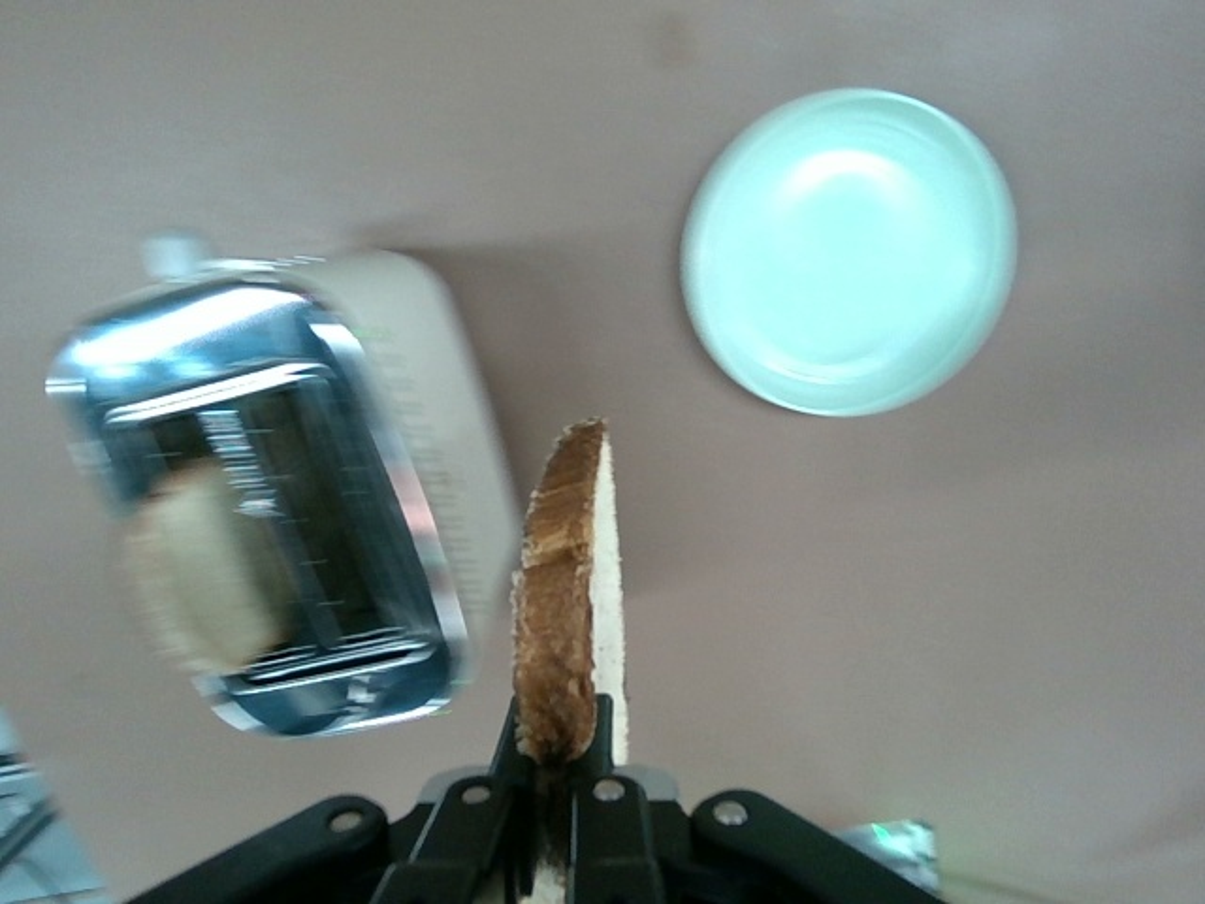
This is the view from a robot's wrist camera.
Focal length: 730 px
Tell me if the mint-green plate would slide into a 30 cm opening without touching the sides. Reply YES or NO. YES
Please tell me the depth of the mint-green plate as seen from the camera. Use cm. Digits only. 47.0
